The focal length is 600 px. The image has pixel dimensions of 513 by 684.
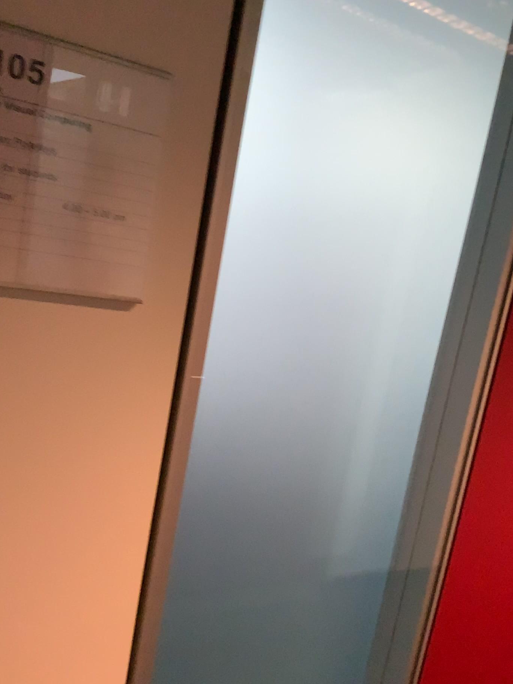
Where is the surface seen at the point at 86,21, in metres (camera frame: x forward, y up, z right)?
(0.52, 0.28, -0.15)

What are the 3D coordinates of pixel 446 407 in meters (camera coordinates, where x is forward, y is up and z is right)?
(0.89, -0.10, 0.28)

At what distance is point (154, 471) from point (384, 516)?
477 mm

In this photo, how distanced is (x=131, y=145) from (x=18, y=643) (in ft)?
1.68

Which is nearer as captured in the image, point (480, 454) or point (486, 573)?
point (480, 454)

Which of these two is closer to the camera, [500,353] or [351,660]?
[500,353]

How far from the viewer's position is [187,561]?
82cm

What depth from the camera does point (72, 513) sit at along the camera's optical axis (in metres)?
0.61

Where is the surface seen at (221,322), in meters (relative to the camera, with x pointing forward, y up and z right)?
(0.76, 0.02, -0.04)

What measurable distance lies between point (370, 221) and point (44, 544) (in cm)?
57

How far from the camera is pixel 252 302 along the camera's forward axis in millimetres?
774

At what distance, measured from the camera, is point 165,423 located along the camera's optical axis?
65cm

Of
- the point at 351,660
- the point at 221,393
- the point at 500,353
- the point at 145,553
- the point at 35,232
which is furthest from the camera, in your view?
the point at 351,660

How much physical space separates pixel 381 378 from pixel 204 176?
17.8 inches

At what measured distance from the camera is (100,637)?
0.66m

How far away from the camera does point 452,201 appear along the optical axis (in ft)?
2.95

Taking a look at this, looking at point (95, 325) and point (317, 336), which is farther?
point (317, 336)

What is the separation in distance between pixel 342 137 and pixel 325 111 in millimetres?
42

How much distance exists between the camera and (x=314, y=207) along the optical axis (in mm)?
784

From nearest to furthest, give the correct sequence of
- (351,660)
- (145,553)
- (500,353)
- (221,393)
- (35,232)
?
1. (35,232)
2. (145,553)
3. (221,393)
4. (500,353)
5. (351,660)

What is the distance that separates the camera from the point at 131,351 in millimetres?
604

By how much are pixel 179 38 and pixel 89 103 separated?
0.11 meters

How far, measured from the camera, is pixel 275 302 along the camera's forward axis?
0.79 m
